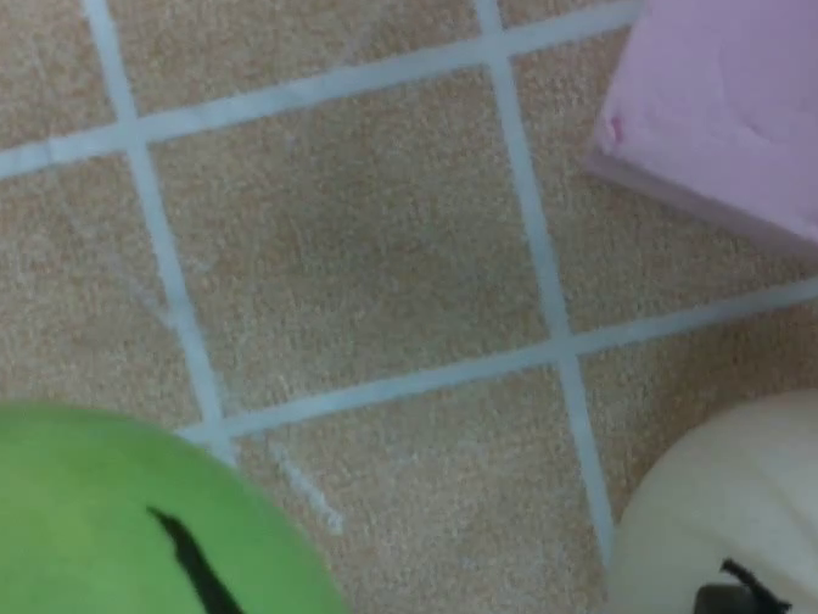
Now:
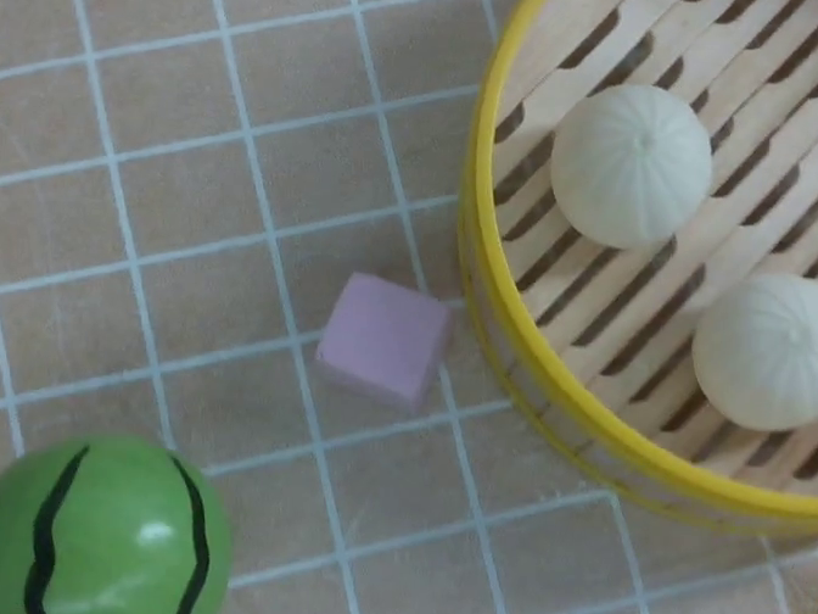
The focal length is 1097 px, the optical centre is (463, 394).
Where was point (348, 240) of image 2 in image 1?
out of view
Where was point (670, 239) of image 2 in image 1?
out of view
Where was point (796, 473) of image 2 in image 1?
out of view
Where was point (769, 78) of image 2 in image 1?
out of view
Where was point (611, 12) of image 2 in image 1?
out of view
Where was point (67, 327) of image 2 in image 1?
out of view
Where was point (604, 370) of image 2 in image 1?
out of view
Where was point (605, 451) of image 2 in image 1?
out of view
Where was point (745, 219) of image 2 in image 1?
out of view
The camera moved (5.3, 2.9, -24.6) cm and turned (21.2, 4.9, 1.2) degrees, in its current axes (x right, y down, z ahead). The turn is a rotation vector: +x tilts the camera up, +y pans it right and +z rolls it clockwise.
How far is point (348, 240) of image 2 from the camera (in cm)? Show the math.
In image 1: out of view, so can't triangulate
Depth by eye ≈ 40.5 cm
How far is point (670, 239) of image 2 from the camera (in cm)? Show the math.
In image 1: out of view, so can't triangulate
Depth by eye ≈ 36.7 cm
